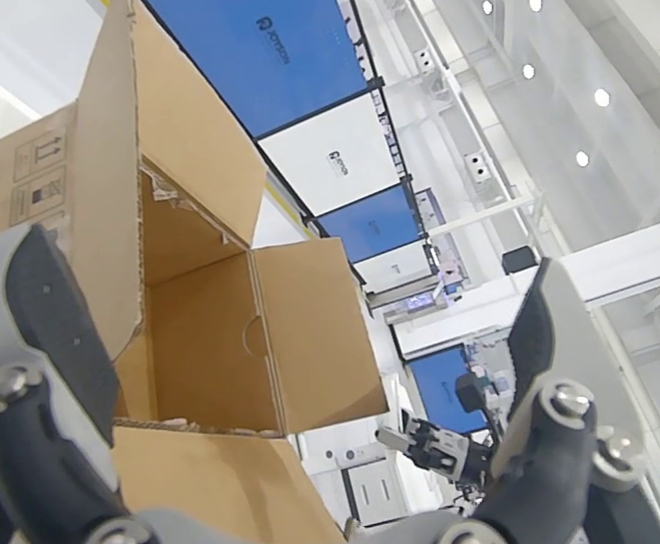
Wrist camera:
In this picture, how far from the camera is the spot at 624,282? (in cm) around 558.9 centimetres
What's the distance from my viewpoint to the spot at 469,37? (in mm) around 7215 millimetres
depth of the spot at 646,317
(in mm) around 6745 millimetres
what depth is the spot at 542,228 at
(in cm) around 689.7 centimetres
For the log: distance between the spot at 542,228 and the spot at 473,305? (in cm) around 150.9 centimetres
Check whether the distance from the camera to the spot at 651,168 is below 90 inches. no
